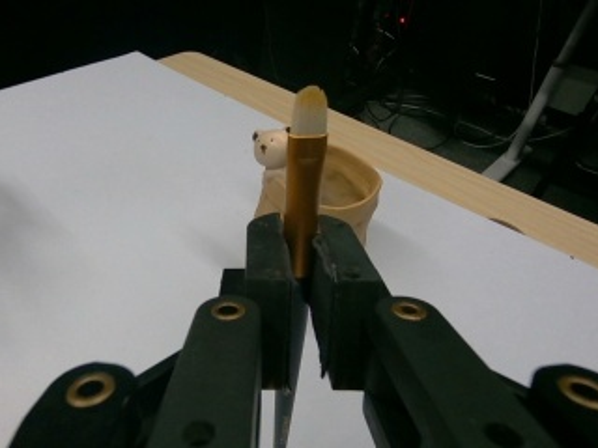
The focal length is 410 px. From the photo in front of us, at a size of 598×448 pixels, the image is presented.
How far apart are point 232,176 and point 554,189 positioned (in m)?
1.54

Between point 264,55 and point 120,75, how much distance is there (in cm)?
113.2

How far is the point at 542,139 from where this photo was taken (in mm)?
1676

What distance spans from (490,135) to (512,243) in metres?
1.66

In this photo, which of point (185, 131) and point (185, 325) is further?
point (185, 131)

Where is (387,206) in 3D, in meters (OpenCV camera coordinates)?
(0.078, -0.016, 0.373)

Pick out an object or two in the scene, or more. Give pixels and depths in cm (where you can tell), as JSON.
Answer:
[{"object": "cup", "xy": [333, 191], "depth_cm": 31.2}, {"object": "brush", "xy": [301, 187]}]

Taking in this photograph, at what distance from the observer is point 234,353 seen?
0.188 feet

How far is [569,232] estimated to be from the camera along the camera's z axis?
1.313 feet

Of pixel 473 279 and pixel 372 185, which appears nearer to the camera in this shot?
pixel 372 185

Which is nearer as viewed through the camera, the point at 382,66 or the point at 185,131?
the point at 185,131

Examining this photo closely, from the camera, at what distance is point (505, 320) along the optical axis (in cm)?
29.2

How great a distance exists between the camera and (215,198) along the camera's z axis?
1.187ft

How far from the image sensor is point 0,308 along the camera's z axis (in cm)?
25.8

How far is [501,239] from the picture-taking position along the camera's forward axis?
349 millimetres

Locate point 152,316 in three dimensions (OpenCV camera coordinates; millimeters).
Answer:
(-99, 63, 266)

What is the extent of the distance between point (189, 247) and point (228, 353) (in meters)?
0.27

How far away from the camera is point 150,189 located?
1.190 feet
